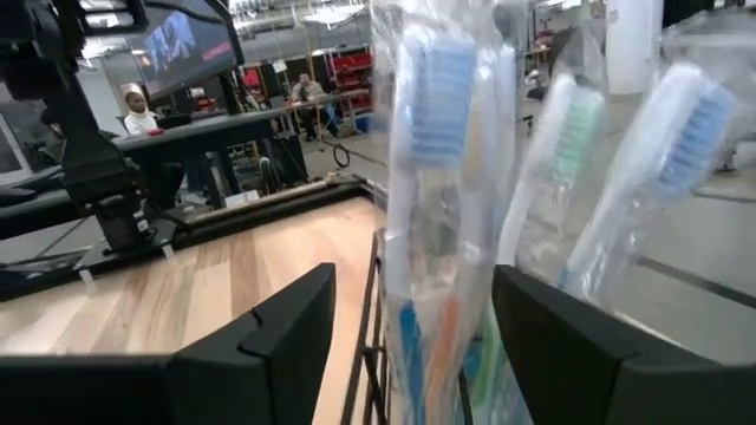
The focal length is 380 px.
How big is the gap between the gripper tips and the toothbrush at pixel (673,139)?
72 millimeters
